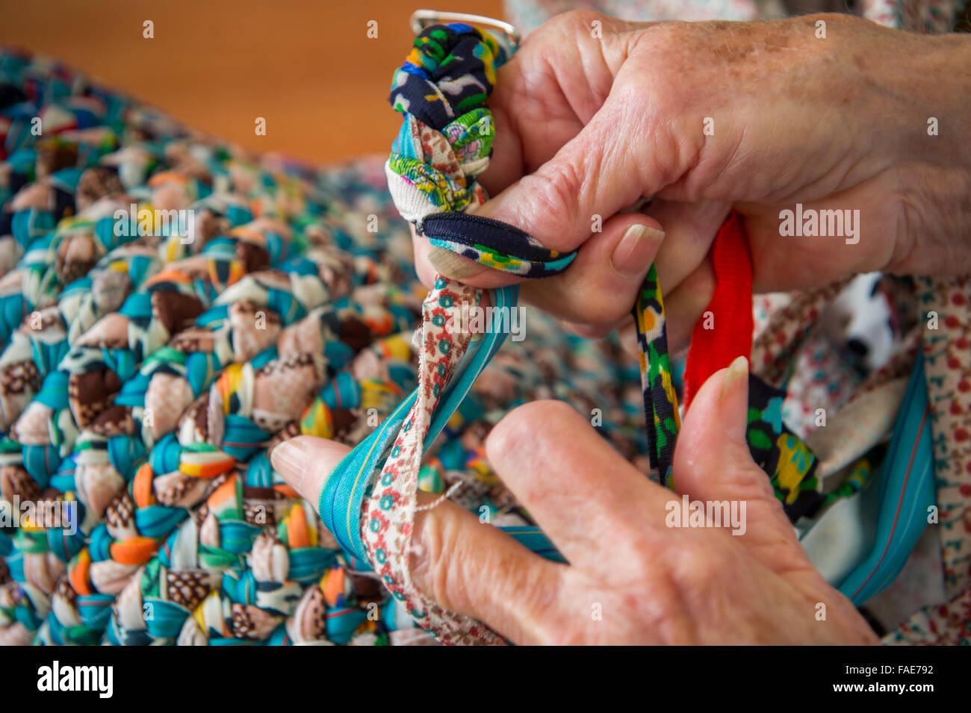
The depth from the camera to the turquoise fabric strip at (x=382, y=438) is 244 mm.
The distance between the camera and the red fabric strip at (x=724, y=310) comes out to 288 mm.
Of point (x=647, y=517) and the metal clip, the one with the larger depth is the metal clip.
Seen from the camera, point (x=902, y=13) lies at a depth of 358 mm.
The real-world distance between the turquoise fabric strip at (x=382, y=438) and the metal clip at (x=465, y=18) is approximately 140 mm.
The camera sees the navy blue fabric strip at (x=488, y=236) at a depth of 248 mm.
